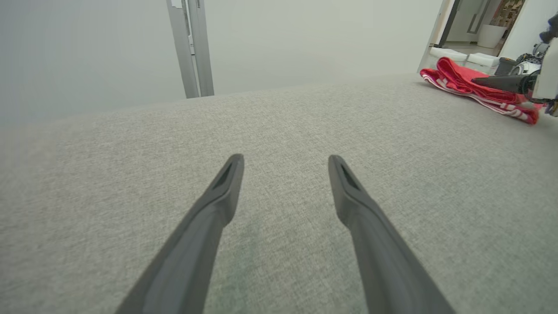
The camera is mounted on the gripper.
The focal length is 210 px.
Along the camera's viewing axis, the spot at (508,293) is 10.3 cm out.
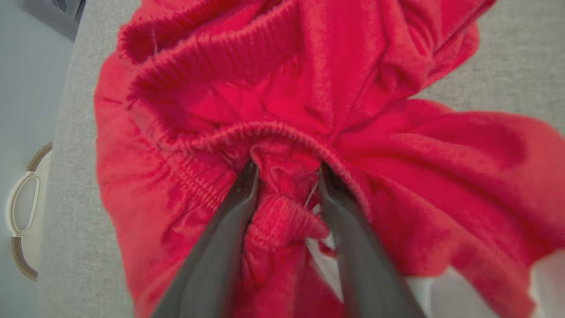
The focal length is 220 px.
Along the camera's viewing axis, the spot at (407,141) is 8.6 cm out.
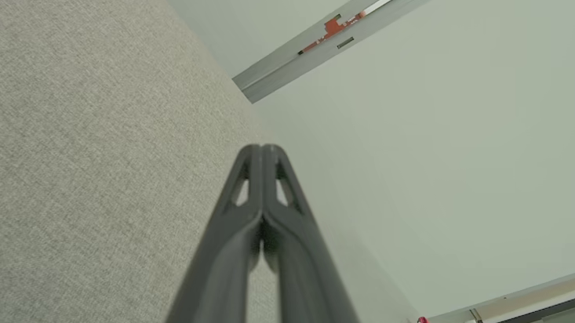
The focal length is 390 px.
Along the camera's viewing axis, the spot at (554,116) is 85.5 cm out.
